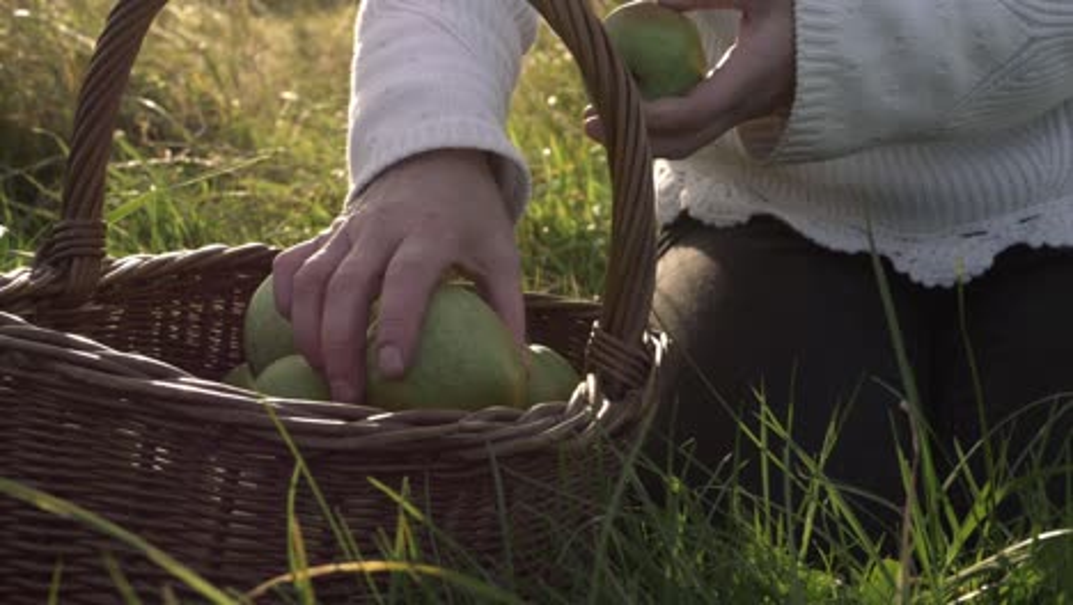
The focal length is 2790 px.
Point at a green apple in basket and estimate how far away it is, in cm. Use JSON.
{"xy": [452, 360], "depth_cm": 147.9}
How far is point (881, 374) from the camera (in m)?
1.772
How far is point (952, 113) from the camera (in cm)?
166.6
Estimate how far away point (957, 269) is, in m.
1.741
